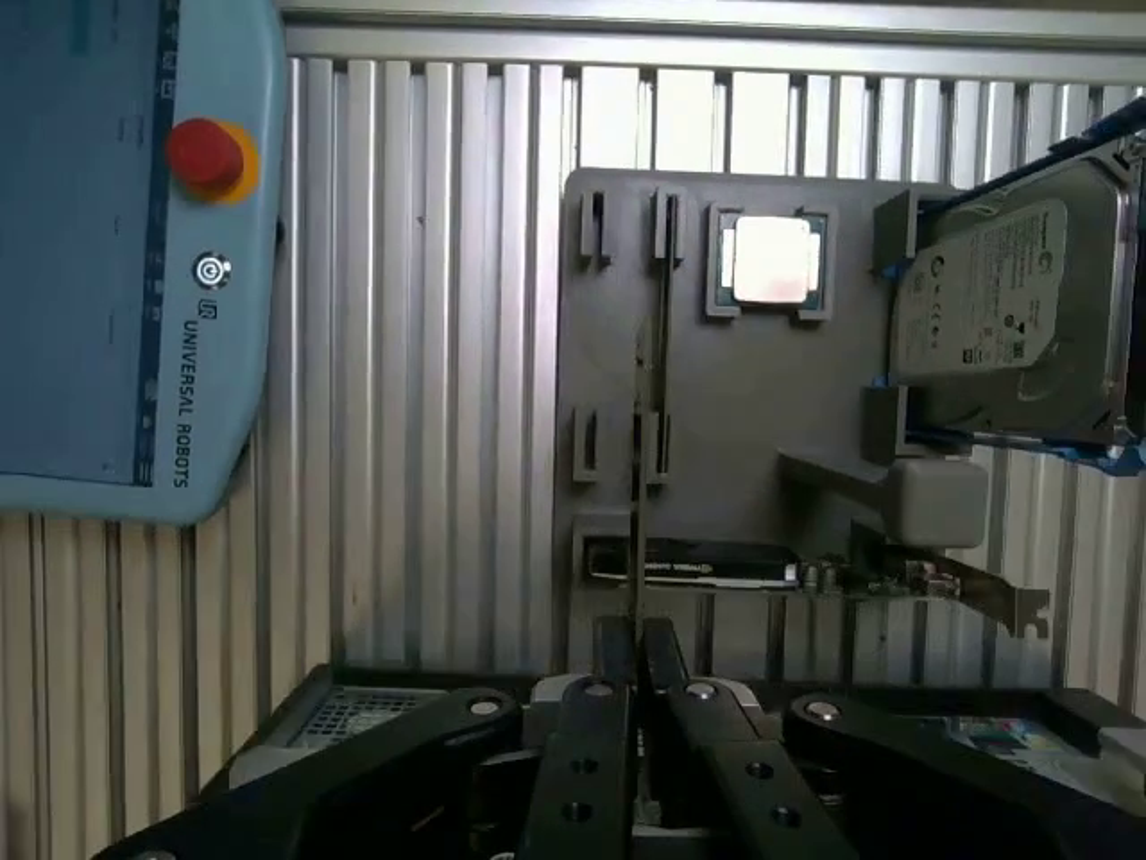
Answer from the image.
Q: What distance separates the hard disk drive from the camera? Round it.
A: around 10 inches
